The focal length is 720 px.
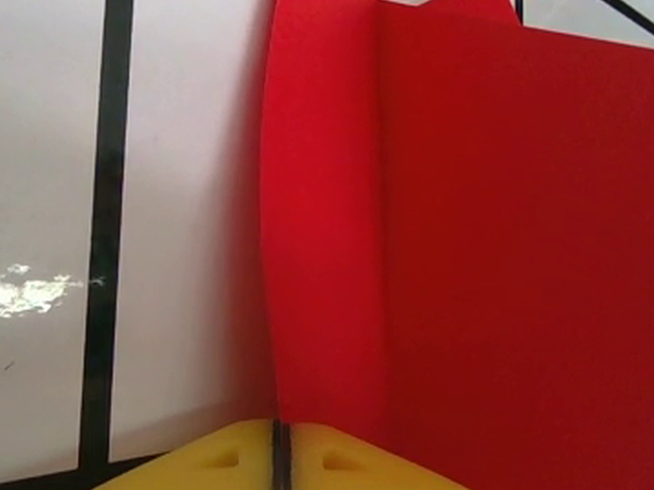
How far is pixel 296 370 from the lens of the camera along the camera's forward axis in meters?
0.103

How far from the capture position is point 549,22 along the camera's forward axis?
169mm

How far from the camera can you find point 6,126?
0.244ft

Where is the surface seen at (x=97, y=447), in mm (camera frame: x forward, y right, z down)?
(83, -27, 23)

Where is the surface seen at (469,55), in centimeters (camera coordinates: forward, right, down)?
(10.4, 2.0, -2.7)

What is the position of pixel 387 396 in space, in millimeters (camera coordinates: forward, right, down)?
(118, 9, 24)

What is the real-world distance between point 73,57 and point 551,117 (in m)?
0.062

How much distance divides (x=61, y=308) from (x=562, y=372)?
6.6 centimetres

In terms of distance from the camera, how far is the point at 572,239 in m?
0.098

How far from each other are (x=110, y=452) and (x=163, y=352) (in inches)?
0.52

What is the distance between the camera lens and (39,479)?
0.256ft

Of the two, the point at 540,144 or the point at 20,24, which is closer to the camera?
the point at 20,24

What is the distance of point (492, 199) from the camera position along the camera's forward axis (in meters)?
0.105

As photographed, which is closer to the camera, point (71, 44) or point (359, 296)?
point (71, 44)

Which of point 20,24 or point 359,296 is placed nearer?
point 20,24

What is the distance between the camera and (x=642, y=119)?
90 mm

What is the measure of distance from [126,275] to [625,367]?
2.53 inches

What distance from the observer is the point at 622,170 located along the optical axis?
9.3cm

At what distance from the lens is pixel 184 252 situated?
3.63 inches

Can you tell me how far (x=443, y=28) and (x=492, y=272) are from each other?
3.7cm

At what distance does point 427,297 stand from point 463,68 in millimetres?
35
